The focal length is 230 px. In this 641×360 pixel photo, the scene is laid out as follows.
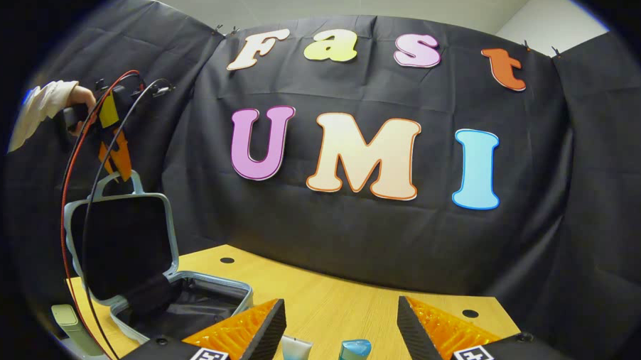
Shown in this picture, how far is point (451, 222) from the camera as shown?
0.59 meters

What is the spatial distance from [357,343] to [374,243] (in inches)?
18.10

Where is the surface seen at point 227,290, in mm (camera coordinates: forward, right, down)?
(459, -237, 294)

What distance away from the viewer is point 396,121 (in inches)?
27.76

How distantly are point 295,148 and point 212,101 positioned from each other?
1.824ft

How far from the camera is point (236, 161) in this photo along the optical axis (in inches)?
32.41

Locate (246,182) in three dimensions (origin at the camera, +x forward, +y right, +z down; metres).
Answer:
(0.816, -0.275, 0.004)

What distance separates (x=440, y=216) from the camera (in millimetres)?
608

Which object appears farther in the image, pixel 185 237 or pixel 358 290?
pixel 185 237

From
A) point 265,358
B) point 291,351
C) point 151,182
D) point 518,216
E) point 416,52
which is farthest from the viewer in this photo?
point 151,182

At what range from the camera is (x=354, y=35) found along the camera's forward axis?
805 millimetres

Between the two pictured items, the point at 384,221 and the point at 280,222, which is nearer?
the point at 384,221

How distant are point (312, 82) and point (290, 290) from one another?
834 millimetres

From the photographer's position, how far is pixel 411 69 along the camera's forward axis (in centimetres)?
72.6

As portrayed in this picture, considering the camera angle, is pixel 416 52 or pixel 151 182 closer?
pixel 416 52

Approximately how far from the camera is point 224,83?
36.92 inches

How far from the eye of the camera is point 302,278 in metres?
0.68

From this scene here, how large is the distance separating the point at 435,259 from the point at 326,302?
1.213 ft

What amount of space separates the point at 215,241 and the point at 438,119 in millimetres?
1029

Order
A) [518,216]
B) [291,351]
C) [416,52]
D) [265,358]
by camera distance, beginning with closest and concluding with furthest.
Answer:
[265,358], [291,351], [518,216], [416,52]

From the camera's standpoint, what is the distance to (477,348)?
49mm

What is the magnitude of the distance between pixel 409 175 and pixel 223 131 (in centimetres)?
75.4

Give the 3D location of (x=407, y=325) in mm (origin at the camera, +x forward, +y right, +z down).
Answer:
(102, 51, 99)
